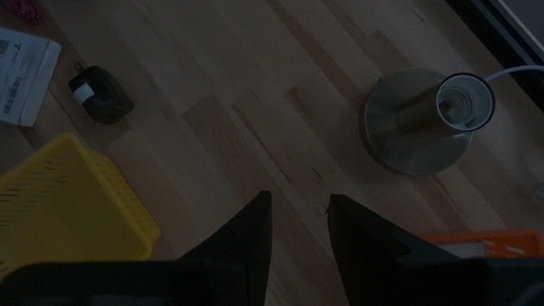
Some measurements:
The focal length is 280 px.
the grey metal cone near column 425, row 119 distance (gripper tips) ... 149 mm.
